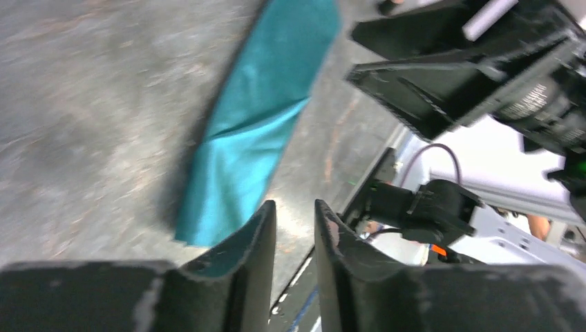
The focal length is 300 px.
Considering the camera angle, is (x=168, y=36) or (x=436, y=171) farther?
(x=436, y=171)

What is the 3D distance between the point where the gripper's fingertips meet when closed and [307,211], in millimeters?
219

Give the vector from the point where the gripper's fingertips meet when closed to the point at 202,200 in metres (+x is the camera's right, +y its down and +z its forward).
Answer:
(-0.067, 0.006, 0.067)

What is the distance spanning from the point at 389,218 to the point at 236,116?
0.306 m

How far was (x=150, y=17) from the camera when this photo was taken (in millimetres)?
179

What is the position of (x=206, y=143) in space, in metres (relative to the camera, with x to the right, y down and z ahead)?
(-0.066, -0.017, 0.218)

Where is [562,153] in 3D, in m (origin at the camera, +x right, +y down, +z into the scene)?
(0.225, -0.012, 0.251)

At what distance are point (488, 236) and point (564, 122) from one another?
0.196 meters

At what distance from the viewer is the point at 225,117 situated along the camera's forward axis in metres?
0.227

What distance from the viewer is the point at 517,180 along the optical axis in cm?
66.4

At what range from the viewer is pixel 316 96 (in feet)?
1.079

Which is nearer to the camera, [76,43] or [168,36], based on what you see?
[76,43]

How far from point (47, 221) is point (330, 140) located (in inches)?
11.11

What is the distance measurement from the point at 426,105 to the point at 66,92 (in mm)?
222

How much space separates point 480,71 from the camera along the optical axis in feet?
0.607

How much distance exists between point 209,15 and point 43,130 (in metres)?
0.125

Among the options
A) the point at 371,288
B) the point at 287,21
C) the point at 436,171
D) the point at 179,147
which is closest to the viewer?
the point at 371,288

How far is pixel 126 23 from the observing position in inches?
6.67

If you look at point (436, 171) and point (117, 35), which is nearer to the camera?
point (117, 35)

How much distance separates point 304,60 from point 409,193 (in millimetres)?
269

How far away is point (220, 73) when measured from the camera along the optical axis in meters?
0.226

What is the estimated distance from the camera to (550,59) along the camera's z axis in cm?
16.5

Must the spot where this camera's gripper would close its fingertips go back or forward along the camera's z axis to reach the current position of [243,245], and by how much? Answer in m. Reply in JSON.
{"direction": "back", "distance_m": 0.062}

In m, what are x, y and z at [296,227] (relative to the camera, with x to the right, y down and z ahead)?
(-0.001, 0.072, 0.355)

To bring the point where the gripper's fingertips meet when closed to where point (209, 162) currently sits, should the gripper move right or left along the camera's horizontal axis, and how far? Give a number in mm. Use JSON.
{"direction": "left", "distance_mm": 62}

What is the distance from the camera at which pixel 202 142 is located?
222mm

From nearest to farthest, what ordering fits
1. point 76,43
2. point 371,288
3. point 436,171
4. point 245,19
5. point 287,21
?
point 371,288 → point 76,43 → point 245,19 → point 287,21 → point 436,171
